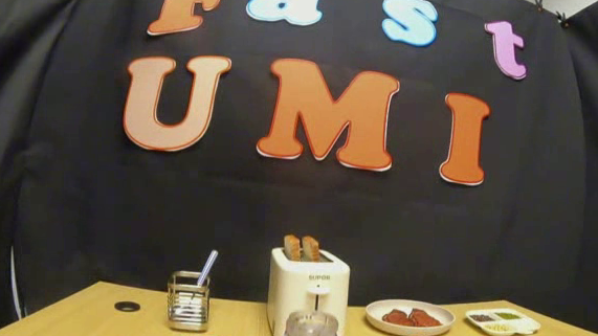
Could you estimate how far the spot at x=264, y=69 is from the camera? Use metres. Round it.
~0.86 m
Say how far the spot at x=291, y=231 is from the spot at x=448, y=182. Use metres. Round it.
~0.45 m
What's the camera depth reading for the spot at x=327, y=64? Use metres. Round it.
~0.88 m
